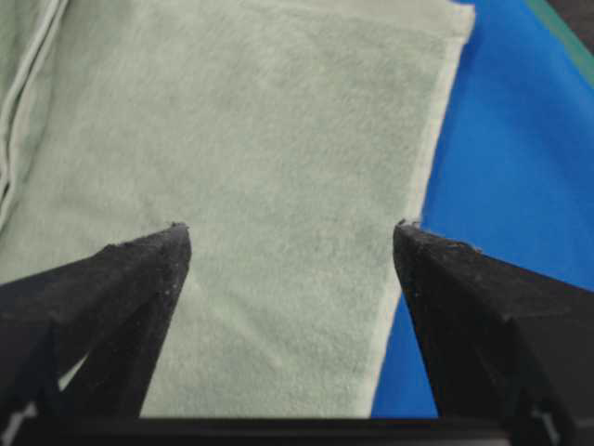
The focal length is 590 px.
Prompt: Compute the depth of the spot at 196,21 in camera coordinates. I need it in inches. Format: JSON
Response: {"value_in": 12.0}

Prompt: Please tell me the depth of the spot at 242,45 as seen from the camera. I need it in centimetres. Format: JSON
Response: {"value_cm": 29.9}

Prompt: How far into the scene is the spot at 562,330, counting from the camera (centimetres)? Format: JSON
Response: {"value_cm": 9.0}

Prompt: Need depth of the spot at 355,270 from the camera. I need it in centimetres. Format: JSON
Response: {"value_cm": 26.9}

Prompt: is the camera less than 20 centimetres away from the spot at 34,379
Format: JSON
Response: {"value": true}

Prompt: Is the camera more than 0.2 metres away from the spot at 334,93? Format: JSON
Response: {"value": true}

